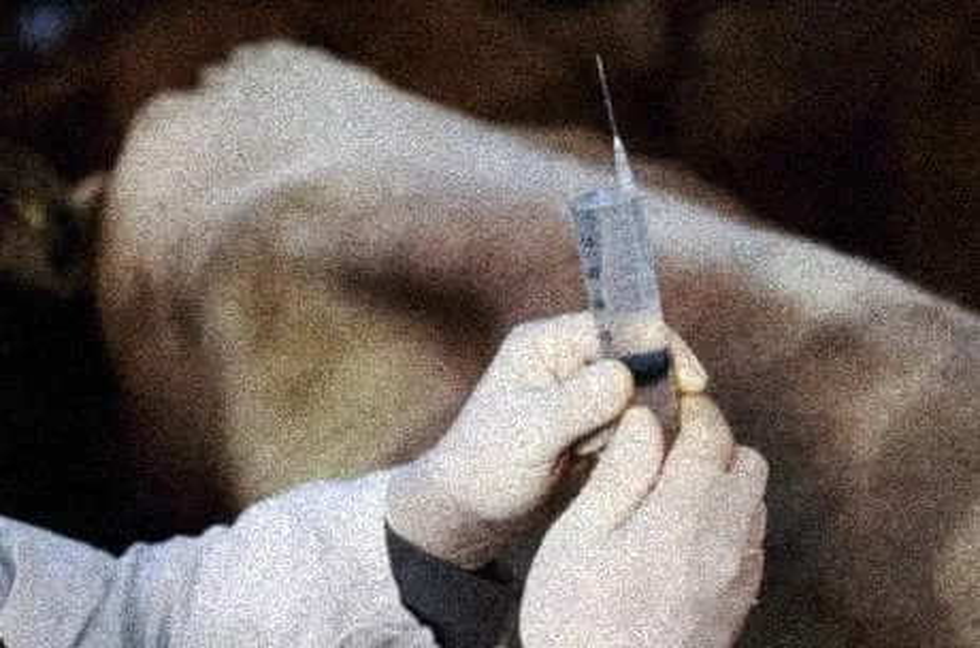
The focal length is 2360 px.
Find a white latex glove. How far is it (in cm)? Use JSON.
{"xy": [514, 440], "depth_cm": 74.8}
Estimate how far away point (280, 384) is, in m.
1.019
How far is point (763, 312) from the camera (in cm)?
82.7
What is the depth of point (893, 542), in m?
0.735
